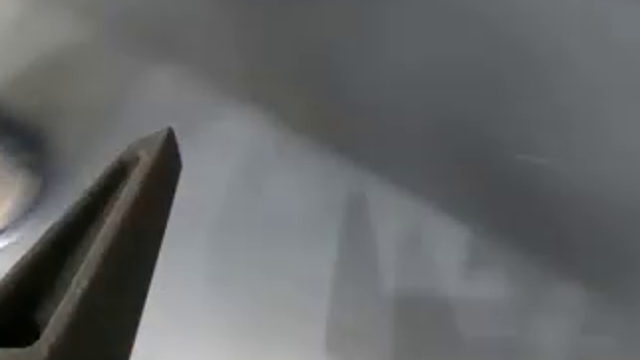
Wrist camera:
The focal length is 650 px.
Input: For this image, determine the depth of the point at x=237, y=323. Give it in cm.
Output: Roughly 29.2cm from the viewpoint.
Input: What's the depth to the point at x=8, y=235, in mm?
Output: The camera is 323mm from the point at x=8, y=235.
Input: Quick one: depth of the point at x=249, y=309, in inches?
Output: I'd estimate 11.6in.
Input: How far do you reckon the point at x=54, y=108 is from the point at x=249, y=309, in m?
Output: ~0.163m
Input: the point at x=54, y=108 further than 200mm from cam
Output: yes
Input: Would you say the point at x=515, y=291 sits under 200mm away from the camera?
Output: no
